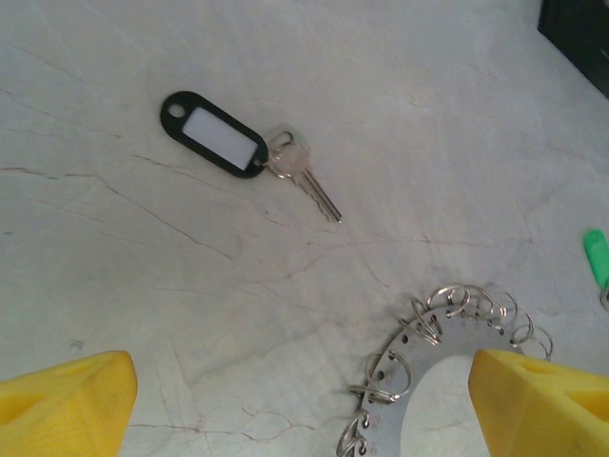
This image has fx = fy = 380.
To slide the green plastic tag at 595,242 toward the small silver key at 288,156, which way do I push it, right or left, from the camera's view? Left.
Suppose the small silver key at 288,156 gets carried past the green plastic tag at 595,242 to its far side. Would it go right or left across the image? Right.
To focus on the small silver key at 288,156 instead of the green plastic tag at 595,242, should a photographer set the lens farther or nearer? Nearer.
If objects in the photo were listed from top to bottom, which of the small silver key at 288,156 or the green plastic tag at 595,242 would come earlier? The small silver key.
